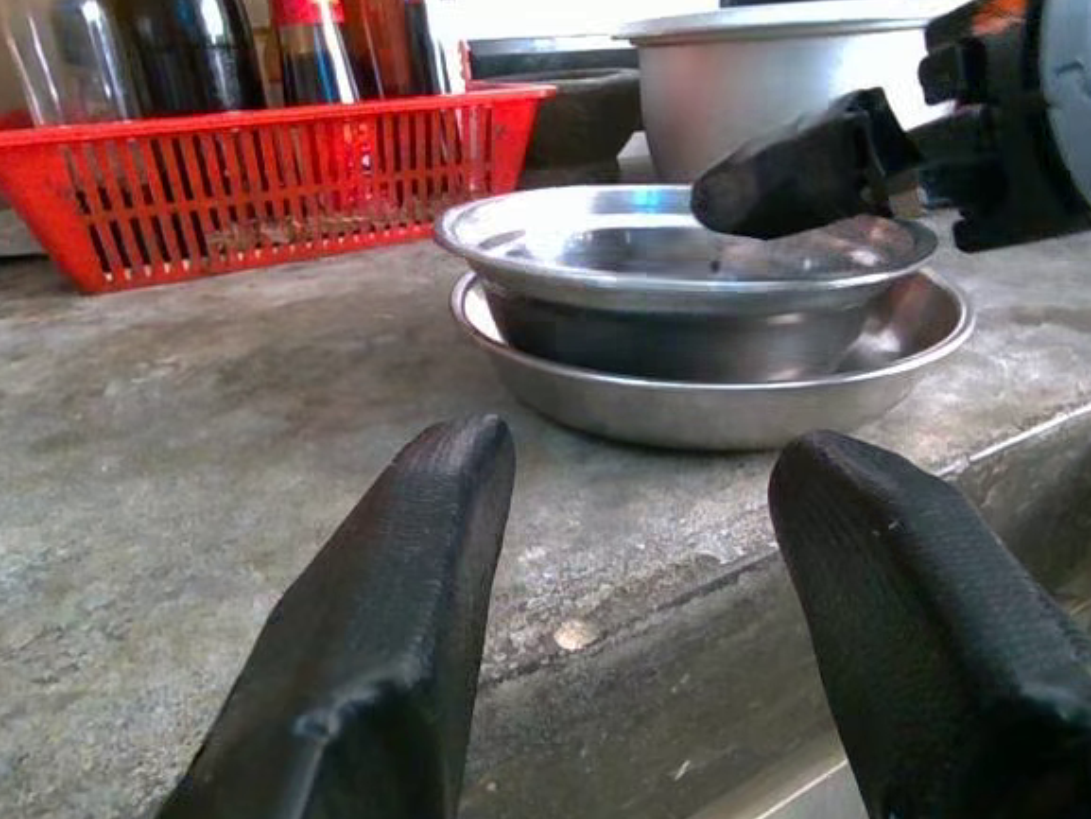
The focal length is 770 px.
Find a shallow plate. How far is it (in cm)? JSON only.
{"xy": [600, 248], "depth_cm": 29.7}
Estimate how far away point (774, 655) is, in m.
0.186
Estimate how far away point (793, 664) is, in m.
0.192
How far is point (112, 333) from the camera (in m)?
0.330
